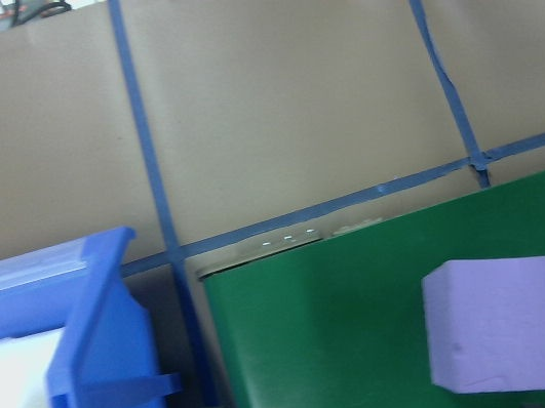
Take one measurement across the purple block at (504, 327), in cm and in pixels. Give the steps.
Real size ≈ 6.5 cm
Edges: (500, 259), (508, 390)
Size in pixels = √((508 − 500)² + (390 − 259)²) = 131 px
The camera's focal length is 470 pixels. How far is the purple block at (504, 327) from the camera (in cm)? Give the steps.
Distance = focal length × real size ÷ size in pixels = 470 × 6.5 ÷ 131 = 23.3 cm
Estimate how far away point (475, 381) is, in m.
0.233
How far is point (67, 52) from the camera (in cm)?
39.6
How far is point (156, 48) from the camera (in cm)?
39.4
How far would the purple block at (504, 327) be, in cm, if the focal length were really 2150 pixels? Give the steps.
Distance = focal length × real size ÷ size in pixels = 2150 × 6.5 ÷ 131 = 106.7 cm
